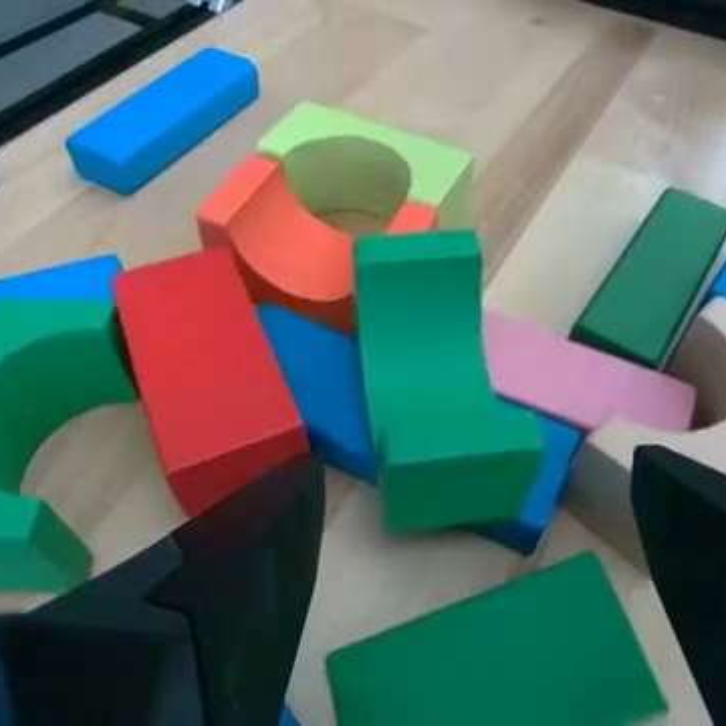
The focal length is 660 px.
From the camera's view, to reach the blue block near (132, 142), which way must the green bar near (634, 319) travel horizontally?
left
which direction does the pink bar near (553, 374) need to be dragged to reach the blue block near (132, 142), right or left?
left
From the green bar near (634, 319), which vertical direction in the image leads to the blue block near (132, 142)? Say up or down.
up
